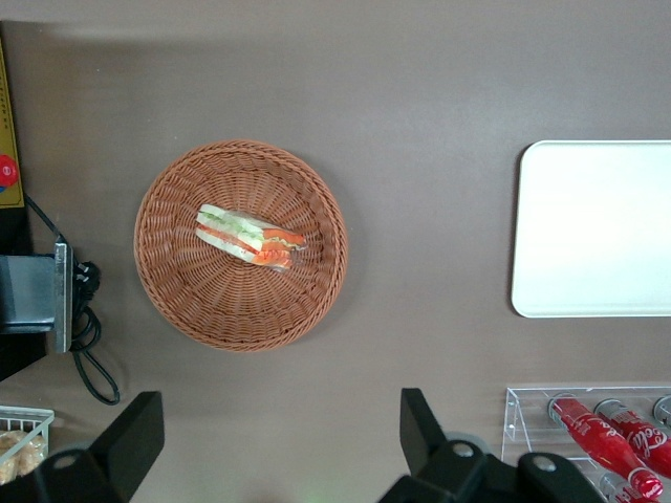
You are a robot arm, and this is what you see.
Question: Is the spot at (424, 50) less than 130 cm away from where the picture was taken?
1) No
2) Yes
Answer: 2) Yes

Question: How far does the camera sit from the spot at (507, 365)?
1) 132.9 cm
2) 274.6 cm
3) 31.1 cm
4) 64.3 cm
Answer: 4) 64.3 cm

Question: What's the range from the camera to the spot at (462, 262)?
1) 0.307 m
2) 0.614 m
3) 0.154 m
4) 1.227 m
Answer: 2) 0.614 m

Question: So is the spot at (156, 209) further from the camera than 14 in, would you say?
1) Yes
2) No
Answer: 1) Yes

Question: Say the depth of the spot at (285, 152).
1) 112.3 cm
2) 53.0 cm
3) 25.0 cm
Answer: 2) 53.0 cm

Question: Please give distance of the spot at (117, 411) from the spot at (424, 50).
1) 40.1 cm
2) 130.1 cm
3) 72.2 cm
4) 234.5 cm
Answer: 3) 72.2 cm

